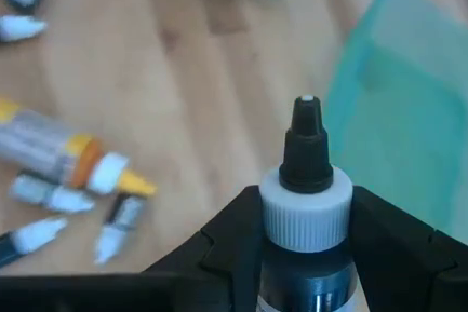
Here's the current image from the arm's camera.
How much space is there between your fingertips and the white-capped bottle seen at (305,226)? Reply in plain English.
I'd put it at 0.7 inches.

